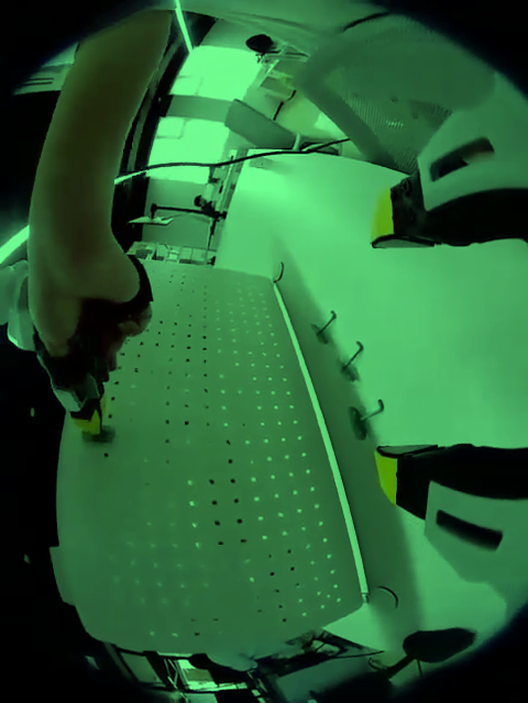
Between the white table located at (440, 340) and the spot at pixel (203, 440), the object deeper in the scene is the spot at pixel (203, 440).
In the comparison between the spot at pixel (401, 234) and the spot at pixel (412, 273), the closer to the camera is the spot at pixel (401, 234).
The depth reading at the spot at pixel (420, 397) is 19.5 cm.
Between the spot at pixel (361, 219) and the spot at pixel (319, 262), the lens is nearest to the spot at pixel (361, 219).
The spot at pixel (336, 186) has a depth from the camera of 34.6 cm.
